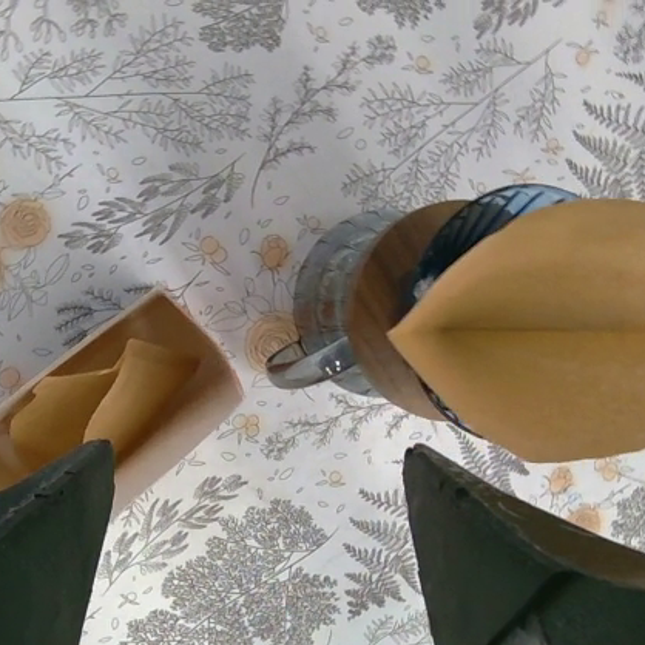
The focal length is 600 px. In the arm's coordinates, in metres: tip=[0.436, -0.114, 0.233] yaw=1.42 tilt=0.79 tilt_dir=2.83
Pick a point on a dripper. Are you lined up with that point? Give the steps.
Dripper: pixel (389, 297)
Where the gripper would land if lowered straight down: (218, 402)
Gap right in the image: about 0.074 m
Gap up in the image: about 0.045 m
Image right, in the arm's axes = (cos(yaw), sin(yaw)) = (cos(1.42), sin(1.42)) = (0.150, 0.989)
Image up, in the arm's axes = (-sin(yaw), cos(yaw)) = (-0.989, 0.150)
Move = gap right * image right + gap up * image up = 0.074 * (0.150, 0.989) + 0.045 * (-0.989, 0.150) = (-0.033, 0.080) m
Target = tip + move = (0.436, -0.114) + (-0.033, 0.080) = (0.403, -0.034) m
Distance to move = sqrt((-0.033)^2 + 0.080^2) = 0.087 m
Lined up (within 0.02 m)? 0.087 >= 0.02, so no
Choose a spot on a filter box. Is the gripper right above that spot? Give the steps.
Filter box: pixel (99, 406)
Where the gripper would land if lowered straight down: (218, 402)
Gap right in the image: about -0.048 m
Gap up in the image: about -0.003 m
Image right, in the arm's axes = (cos(yaw), sin(yaw)) = (cos(1.42), sin(1.42)) = (0.150, 0.989)
Image up, in the arm's axes = (-sin(yaw), cos(yaw)) = (-0.989, 0.150)
Move = gap right * image right + gap up * image up = -0.048 * (0.150, 0.989) + (-0.003) * (-0.989, 0.150) = (-0.004, -0.048) m
Target = tip + move = (0.436, -0.114) + (-0.004, -0.048) = (0.432, -0.162) m
Distance to move = sqrt((-0.004)^2 + (-0.048)^2) = 0.048 m
Lined up (within 0.02 m)? 0.048 >= 0.02, so no
